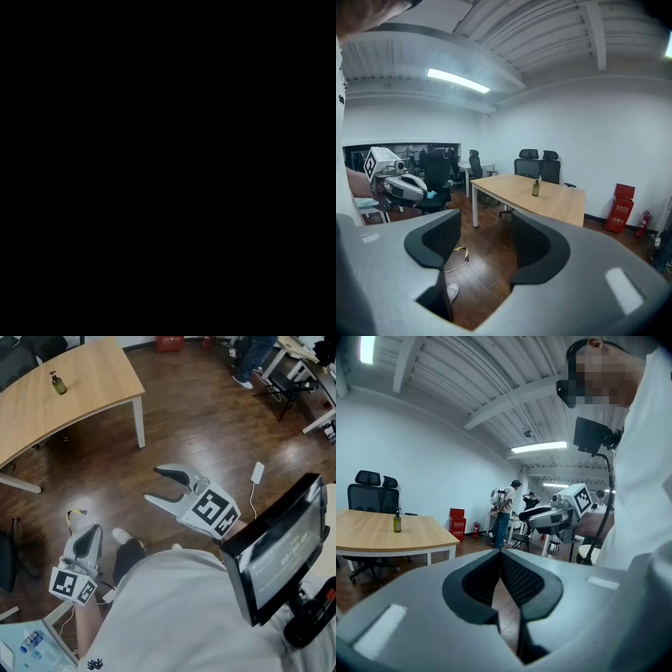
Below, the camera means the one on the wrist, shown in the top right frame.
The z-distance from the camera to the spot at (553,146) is 5.3 ft.
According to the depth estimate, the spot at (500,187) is 3.1 ft from the camera.
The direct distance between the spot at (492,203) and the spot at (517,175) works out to 2.4 ft.
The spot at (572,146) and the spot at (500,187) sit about 4.3 ft from each other.
